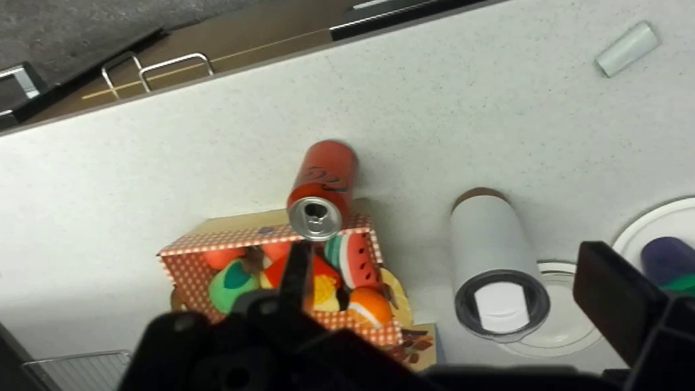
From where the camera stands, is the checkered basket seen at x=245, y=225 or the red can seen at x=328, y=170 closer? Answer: the red can
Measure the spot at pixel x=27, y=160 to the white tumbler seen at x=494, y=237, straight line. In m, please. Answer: approx. 0.608 m
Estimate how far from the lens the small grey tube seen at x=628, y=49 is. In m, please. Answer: approx. 0.480 m
